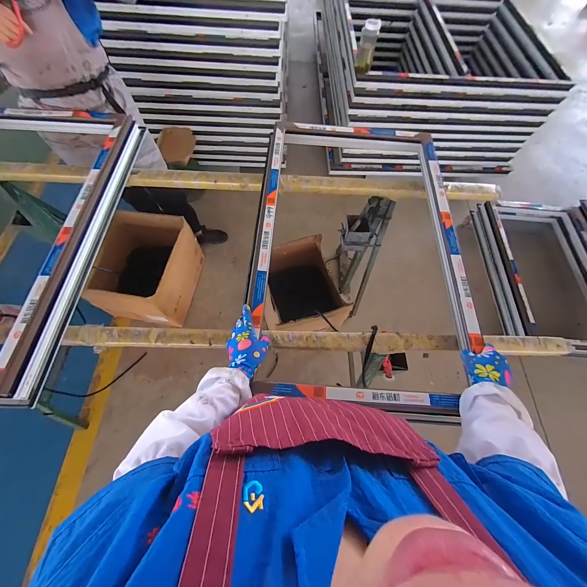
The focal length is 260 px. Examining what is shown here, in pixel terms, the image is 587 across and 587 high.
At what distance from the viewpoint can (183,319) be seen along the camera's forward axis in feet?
5.21

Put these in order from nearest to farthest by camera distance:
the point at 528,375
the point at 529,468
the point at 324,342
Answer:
the point at 529,468 → the point at 324,342 → the point at 528,375

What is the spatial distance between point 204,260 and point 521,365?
7.101 ft

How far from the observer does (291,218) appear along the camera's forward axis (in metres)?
1.86

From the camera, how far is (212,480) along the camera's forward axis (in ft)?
0.66

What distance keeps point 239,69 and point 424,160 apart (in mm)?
1286

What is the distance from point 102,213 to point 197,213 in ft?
3.19

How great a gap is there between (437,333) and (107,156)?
182.7cm

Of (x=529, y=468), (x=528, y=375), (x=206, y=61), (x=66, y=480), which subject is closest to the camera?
(x=529, y=468)

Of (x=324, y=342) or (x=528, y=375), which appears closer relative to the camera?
(x=324, y=342)

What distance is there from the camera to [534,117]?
1898mm

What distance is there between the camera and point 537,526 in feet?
0.71

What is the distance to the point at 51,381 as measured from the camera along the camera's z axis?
1208mm

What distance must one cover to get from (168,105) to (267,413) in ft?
6.54

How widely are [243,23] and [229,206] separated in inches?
36.63

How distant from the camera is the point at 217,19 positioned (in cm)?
134.1

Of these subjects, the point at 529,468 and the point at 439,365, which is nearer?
the point at 529,468

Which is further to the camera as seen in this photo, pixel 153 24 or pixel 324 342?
pixel 153 24

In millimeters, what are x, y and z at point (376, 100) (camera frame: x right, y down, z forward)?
(543, -1267, 1703)

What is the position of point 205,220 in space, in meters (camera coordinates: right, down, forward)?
(-0.607, -0.507, 1.792)

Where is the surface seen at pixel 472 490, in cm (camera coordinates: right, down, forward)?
(16.4, 18.0, 23.8)

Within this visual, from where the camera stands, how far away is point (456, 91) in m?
1.65

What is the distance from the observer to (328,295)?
142.9 centimetres
